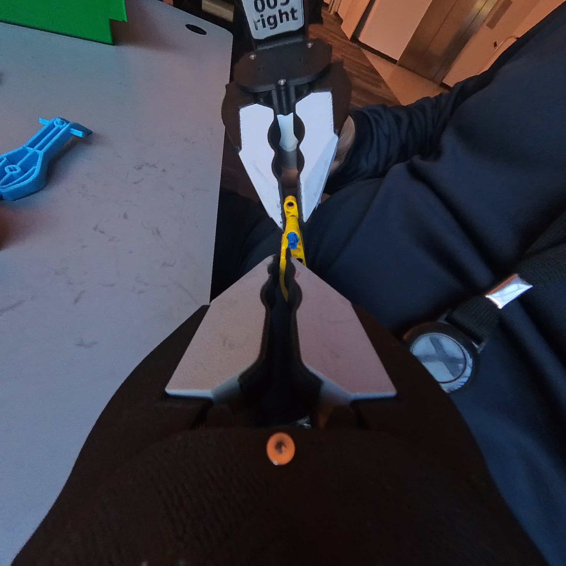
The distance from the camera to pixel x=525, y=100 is 0.137 m.
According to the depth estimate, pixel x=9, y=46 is 0.232 m from the camera.
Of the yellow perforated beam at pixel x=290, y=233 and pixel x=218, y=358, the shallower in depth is pixel x=218, y=358.
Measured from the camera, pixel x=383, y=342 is 0.079 m away.
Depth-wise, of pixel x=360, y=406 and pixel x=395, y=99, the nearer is pixel x=360, y=406.
